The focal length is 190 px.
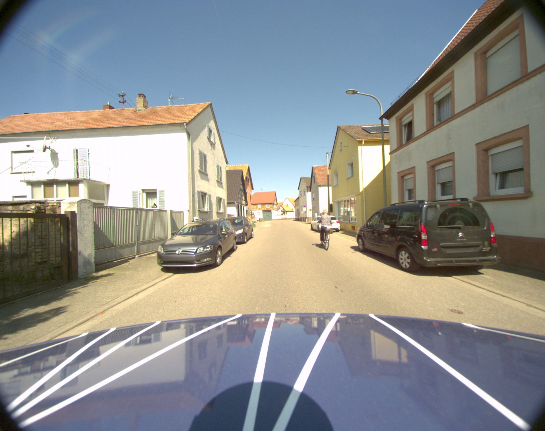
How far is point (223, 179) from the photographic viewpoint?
17063mm

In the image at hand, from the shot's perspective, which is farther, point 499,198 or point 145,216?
point 145,216

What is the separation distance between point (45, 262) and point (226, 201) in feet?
42.9

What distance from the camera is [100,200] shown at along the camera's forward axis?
10940 millimetres

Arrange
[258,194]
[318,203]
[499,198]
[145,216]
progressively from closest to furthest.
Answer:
[499,198]
[145,216]
[318,203]
[258,194]

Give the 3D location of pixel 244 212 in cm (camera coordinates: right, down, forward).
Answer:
(-423, -81, 2742)

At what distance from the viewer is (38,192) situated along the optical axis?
9.87 meters

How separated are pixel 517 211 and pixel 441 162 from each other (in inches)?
112

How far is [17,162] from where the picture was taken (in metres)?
11.4

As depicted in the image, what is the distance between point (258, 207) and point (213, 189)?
56726mm

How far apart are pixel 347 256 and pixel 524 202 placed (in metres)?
4.70

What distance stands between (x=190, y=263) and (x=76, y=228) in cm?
288

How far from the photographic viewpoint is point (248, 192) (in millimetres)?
32867

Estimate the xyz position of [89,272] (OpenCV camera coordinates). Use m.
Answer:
(-4.89, 1.44, 5.08)

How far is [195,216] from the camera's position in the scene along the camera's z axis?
37.7ft

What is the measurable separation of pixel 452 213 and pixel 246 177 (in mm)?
29475

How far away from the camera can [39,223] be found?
406cm

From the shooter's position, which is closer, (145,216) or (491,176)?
(491,176)

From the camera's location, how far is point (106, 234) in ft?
19.8

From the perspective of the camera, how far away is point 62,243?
14.8 ft

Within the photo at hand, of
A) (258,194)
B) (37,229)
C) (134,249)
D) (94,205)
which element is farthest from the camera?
(258,194)

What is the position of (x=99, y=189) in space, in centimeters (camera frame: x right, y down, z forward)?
(-986, -160, 1084)

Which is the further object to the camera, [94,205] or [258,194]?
[258,194]
